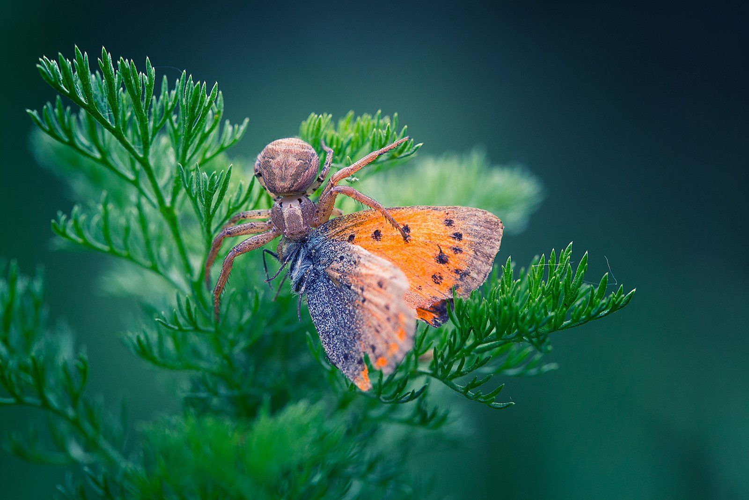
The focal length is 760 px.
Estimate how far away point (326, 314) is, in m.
0.057
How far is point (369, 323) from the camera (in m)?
0.055
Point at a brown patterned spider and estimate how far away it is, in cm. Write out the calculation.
Location: (291, 202)
Edge pixels: (204, 271), (407, 136)
Apparent span = √((407 − 204)² + (271 − 136)²) = 244 px
True span ≈ 1.9 cm
Distance from the camera = focal length × true span ÷ apparent span = 760 × 1.9 ÷ 244 = 5.9 cm
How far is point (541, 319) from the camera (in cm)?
5.3
